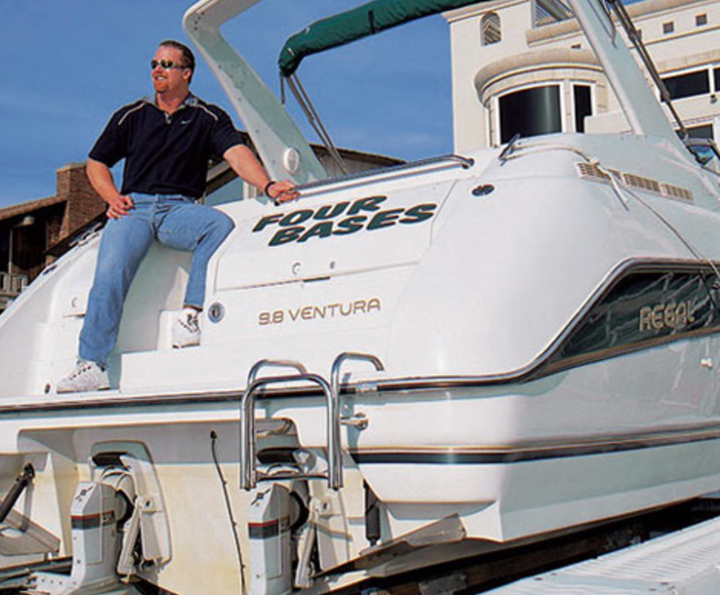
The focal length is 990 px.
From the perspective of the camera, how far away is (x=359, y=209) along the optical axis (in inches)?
155

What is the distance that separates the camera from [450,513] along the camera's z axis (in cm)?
296

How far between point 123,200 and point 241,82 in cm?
135

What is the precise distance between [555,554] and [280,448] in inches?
49.7

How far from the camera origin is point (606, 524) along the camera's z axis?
4.13 metres

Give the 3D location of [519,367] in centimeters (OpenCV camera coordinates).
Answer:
(47, 21, 292)

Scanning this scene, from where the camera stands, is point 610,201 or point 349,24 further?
point 349,24

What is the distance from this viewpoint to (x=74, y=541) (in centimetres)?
371

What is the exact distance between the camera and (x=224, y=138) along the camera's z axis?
4.63 metres

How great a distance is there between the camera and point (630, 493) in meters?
3.39

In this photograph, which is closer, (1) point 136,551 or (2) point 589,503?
(2) point 589,503

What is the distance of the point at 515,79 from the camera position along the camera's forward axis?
59.8ft

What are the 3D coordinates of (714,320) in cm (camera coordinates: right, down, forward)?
(138, 9, 386)

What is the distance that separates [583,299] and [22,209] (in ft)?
96.8

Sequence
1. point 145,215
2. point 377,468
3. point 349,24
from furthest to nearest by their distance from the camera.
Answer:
point 349,24, point 145,215, point 377,468

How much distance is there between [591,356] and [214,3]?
3.01 metres

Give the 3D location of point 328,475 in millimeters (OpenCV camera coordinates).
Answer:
(-97, 546, 3021)

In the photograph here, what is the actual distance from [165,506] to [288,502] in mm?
792

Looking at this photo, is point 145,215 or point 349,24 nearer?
point 145,215

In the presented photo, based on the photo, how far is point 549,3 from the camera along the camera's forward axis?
79.4 ft

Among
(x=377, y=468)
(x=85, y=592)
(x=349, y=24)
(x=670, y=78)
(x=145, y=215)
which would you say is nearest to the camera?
(x=377, y=468)

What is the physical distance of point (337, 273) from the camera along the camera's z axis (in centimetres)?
372

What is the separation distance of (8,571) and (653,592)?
12.7ft
